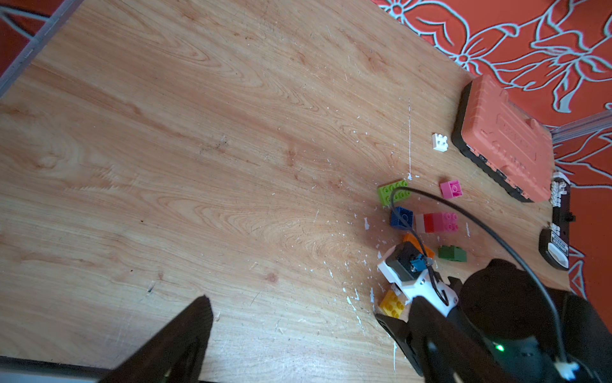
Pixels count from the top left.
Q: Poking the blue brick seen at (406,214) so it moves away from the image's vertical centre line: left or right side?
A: left
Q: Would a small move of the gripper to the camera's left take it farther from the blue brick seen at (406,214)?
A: yes
